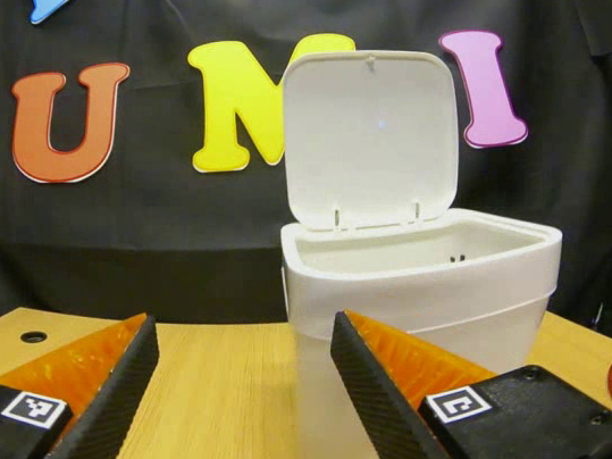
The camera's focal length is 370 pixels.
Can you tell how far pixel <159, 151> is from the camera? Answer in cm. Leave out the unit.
59.5
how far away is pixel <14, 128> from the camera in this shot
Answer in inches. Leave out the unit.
20.8
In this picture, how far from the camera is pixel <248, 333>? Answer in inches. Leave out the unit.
23.4
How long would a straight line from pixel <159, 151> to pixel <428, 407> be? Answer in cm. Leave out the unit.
62.7
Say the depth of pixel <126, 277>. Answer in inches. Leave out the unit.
23.5
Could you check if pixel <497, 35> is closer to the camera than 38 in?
yes
